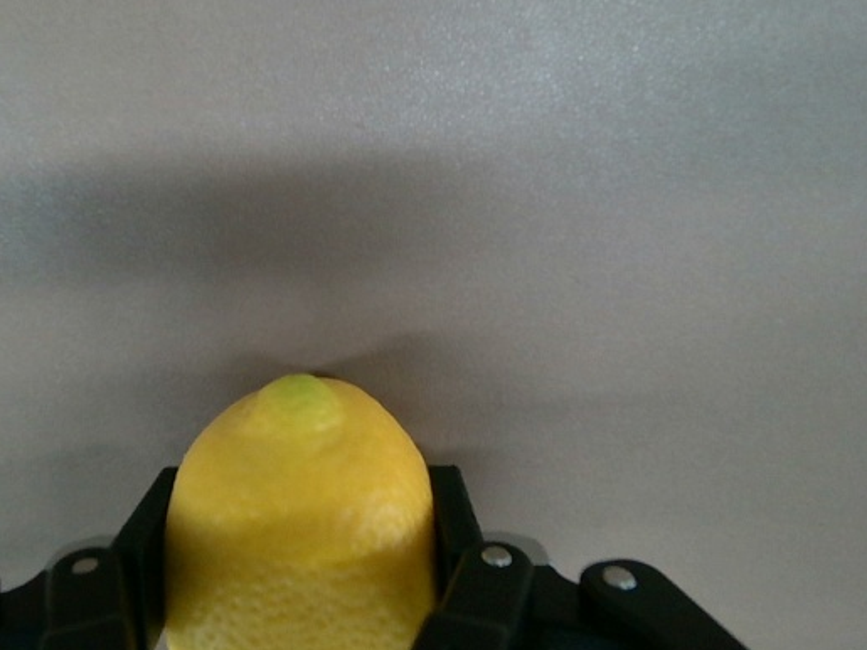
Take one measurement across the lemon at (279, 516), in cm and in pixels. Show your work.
True span ≈ 5.2 cm
Endpoints: (167, 516), (431, 516)
Span in pixels = 431 - 167 = 264 px
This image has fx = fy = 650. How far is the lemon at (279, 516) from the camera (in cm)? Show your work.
Distance from the camera = focal length × true span / span in pixels = 650 × 5.2 / 264 = 12.8 cm
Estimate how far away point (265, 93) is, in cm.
15.6
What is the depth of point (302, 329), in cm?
16.5
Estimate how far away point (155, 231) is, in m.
0.163
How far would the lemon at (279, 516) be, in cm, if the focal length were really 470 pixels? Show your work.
Distance from the camera = focal length × true span / span in pixels = 470 × 5.2 / 264 = 9.3 cm
